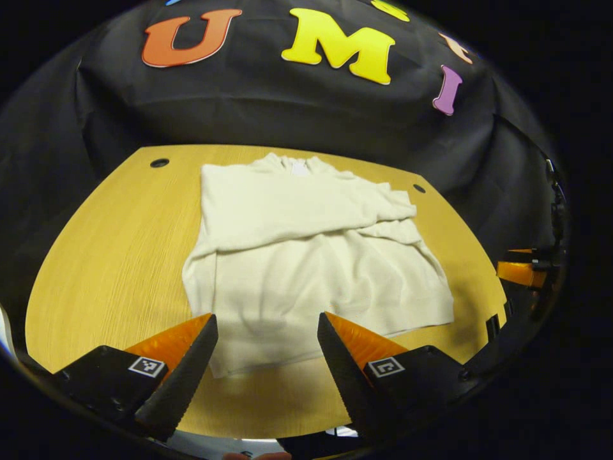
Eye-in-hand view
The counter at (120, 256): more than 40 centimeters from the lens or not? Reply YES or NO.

NO

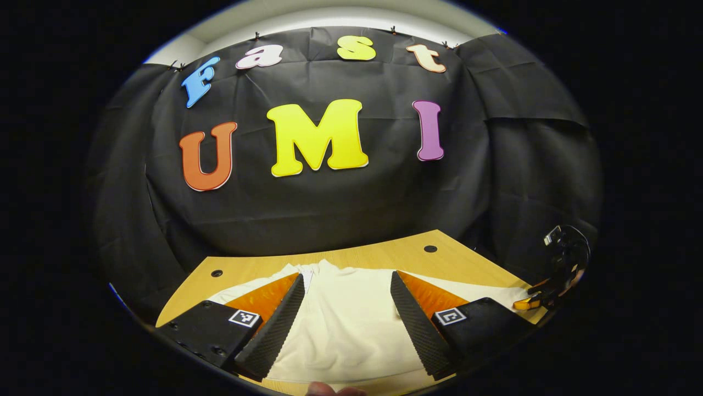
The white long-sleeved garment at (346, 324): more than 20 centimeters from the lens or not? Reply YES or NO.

YES

